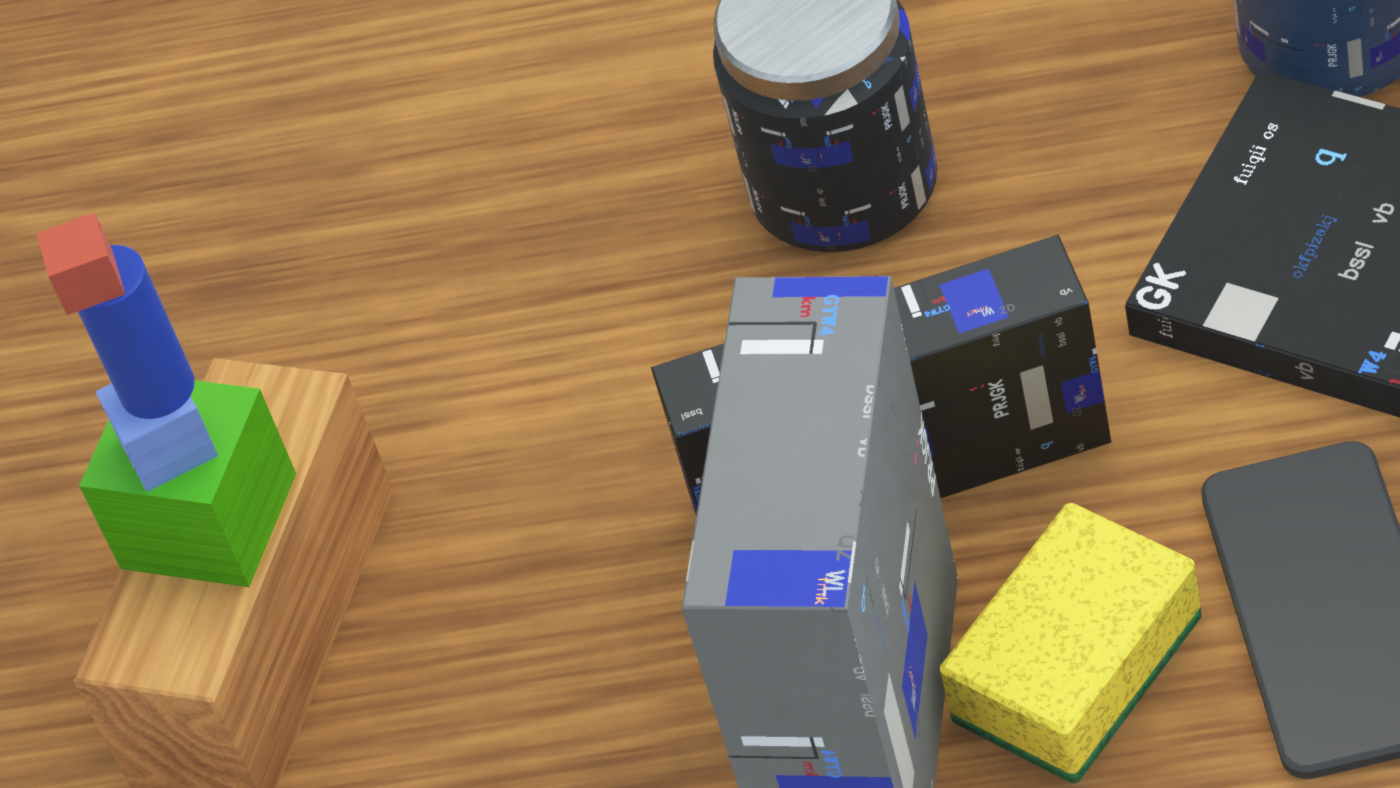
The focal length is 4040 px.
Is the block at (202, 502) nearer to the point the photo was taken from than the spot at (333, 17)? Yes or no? yes
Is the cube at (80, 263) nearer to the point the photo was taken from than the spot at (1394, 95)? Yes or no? yes
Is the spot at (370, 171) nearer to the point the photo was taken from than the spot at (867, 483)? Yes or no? no
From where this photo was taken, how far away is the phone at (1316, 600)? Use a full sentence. The phone at (1316, 600) appears at a camera distance of 1.57 m.
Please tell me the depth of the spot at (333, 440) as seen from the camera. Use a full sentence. The camera depth at the spot at (333, 440) is 1.62 m.
